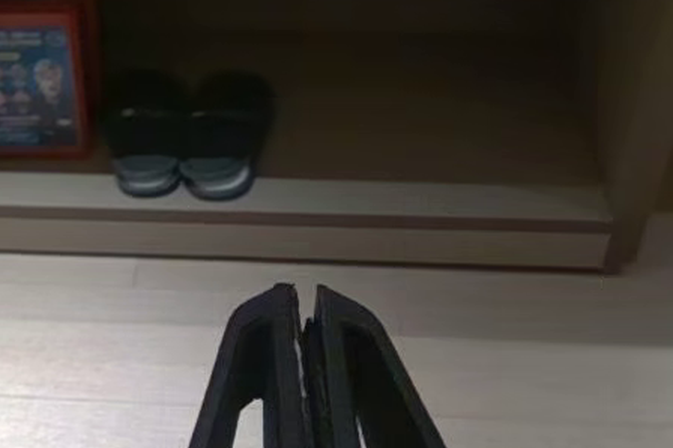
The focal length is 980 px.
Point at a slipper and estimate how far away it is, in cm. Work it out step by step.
Pixel: (230, 127)
Opposite edges: (189, 128), (264, 143)
Size in pixels = sqrt((264 - 189)**2 + (143 - 128)**2) = 76 px
Actual size ~ 9.7 cm
Depth = focal length * actual size / size in pixels = 980 * 9.7 / 76 = 125.1 cm
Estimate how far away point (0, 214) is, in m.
1.197
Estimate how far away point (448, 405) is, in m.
1.031
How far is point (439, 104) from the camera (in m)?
1.341
